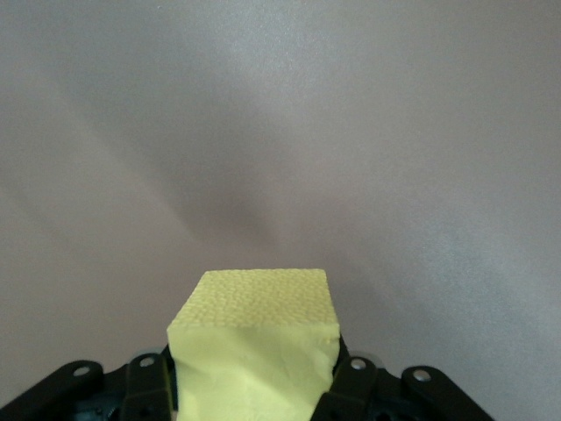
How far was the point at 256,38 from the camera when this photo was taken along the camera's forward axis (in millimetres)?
251

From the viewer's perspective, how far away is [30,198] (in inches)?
12.14

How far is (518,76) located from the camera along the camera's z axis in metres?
0.23

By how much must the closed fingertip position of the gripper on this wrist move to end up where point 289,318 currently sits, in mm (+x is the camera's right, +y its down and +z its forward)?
(13, -26, -46)

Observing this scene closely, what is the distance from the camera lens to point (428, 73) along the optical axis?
0.24 metres

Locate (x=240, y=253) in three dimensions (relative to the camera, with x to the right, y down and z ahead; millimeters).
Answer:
(-36, 33, 291)

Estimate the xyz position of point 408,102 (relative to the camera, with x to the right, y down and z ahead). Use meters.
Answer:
(0.091, -0.081, 0.246)

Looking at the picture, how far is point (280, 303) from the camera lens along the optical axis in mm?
131

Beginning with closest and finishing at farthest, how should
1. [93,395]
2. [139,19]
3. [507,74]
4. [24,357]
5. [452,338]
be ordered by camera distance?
1. [93,395]
2. [507,74]
3. [139,19]
4. [452,338]
5. [24,357]

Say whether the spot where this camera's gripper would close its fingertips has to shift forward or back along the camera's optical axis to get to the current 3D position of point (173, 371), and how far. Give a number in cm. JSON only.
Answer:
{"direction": "back", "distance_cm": 4.3}

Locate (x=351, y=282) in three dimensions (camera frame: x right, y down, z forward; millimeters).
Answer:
(56, 57, 283)

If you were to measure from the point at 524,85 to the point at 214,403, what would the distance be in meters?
0.27

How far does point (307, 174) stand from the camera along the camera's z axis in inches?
10.54

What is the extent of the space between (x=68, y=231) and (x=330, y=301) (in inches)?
11.02

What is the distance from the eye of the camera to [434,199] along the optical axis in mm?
258

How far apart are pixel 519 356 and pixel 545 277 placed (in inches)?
2.77

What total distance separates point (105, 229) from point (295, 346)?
25.3cm

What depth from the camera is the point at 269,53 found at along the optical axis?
0.826 ft

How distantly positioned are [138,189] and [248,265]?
115 mm

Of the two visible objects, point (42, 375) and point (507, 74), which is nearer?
point (507, 74)

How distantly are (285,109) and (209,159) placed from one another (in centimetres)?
7.3

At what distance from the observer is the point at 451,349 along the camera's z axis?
28.3 cm

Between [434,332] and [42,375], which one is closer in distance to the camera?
[434,332]

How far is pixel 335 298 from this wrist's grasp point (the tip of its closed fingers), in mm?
135

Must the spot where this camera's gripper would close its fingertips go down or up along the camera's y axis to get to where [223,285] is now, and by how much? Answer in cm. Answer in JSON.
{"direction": "up", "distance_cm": 3.1}

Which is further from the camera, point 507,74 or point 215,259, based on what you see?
point 215,259

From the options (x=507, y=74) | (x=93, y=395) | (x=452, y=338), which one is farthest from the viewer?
(x=452, y=338)
